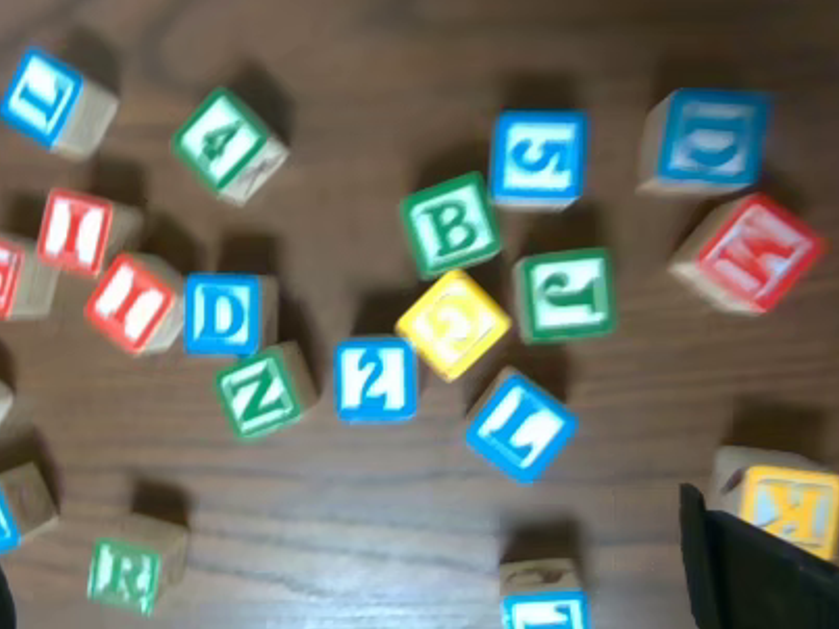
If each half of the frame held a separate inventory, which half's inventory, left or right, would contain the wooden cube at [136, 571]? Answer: Left.
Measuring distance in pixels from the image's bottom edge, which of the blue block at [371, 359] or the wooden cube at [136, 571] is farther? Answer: The blue block.
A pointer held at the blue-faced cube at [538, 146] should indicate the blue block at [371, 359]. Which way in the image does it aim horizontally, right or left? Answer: Left.
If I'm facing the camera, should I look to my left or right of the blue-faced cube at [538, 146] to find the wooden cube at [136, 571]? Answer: Right.
